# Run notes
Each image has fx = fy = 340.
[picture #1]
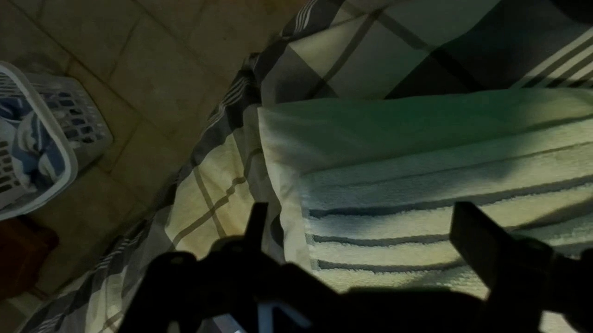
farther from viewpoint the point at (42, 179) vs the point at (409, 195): the point at (42, 179)
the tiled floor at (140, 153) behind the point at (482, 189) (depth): 102.0 cm
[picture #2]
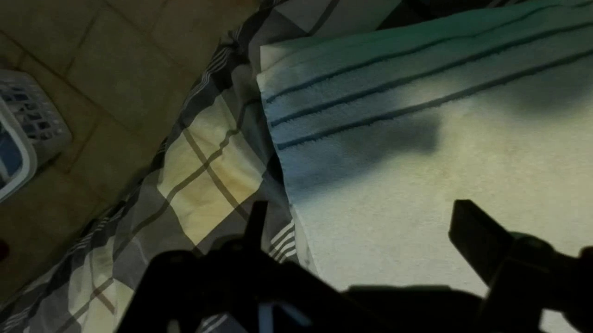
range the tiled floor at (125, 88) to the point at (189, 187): 84.0 cm
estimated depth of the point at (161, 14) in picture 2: 102.6 cm
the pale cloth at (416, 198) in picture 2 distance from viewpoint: 29.8 cm
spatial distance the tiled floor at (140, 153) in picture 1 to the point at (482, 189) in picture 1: 123.9 cm
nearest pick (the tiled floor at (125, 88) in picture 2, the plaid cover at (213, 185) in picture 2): the plaid cover
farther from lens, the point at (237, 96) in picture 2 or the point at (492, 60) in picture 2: the point at (237, 96) in picture 2
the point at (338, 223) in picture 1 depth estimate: 25.9 cm
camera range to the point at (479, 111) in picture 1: 23.0 cm
